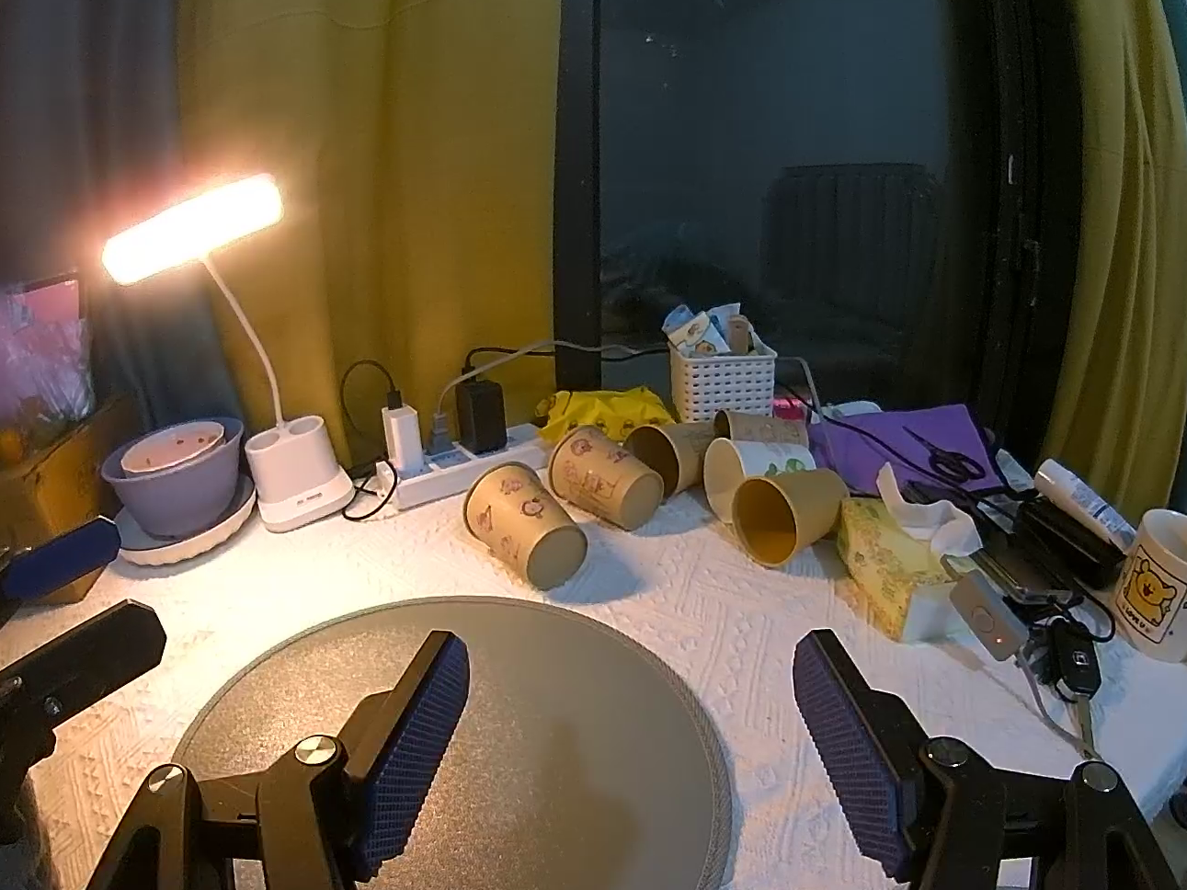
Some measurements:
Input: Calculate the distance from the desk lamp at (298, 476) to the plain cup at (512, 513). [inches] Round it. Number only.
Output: 10
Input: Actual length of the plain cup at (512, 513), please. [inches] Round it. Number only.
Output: 4
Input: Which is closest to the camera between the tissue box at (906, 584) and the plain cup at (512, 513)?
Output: tissue box
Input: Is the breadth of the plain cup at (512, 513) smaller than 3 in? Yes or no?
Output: Yes
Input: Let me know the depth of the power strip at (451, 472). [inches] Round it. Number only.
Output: 21
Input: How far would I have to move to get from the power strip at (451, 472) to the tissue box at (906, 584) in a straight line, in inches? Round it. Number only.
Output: 16
